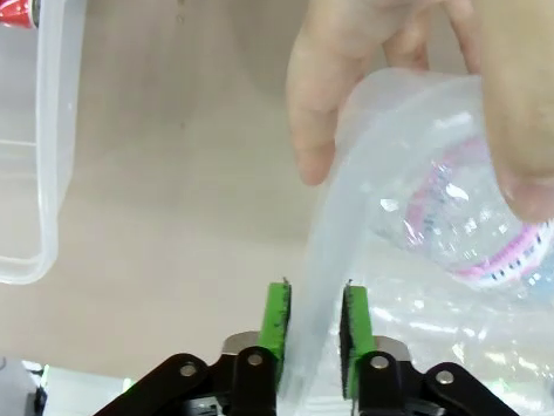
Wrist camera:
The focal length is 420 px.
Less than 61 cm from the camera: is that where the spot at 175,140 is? yes
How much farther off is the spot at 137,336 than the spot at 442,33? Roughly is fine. approx. 16 cm
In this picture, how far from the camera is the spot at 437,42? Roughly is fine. approx. 27 cm
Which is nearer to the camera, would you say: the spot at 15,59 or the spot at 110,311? the spot at 15,59
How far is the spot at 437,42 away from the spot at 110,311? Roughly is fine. approx. 38 cm
